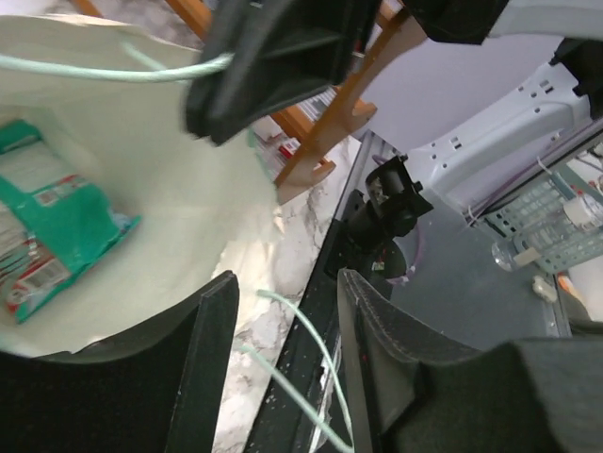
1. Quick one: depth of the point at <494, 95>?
I'd say 26.7 in.
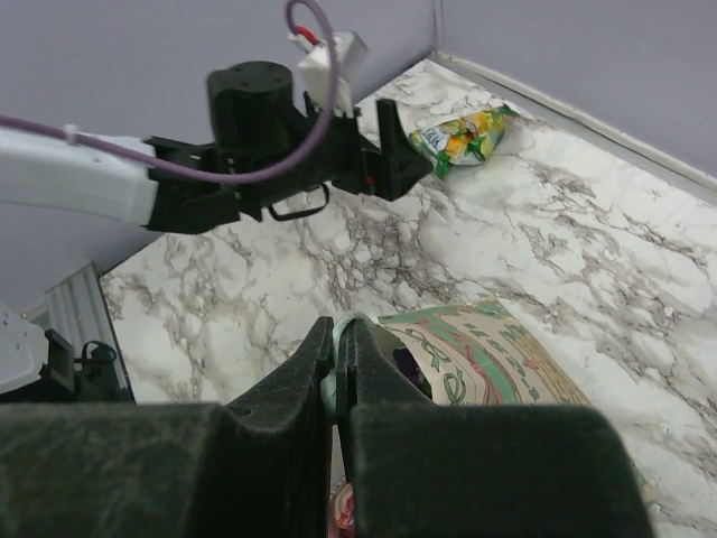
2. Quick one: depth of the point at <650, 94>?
I'd say 21.1 in.
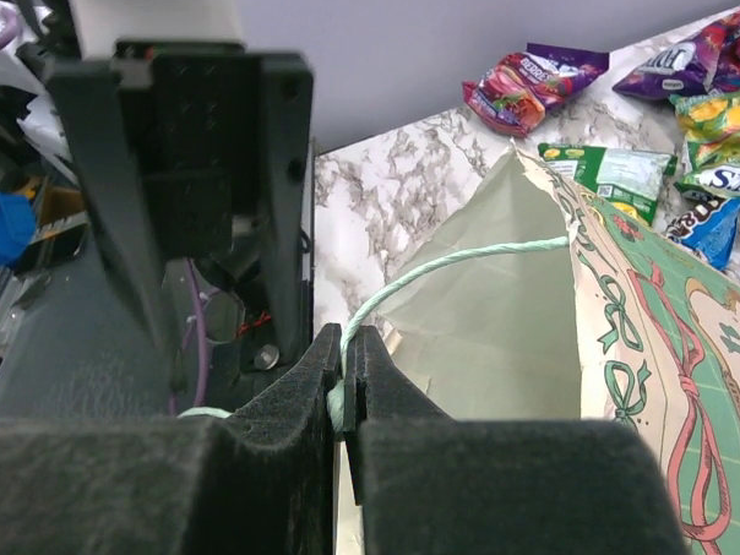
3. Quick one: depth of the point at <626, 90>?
I'd say 21.6 in.
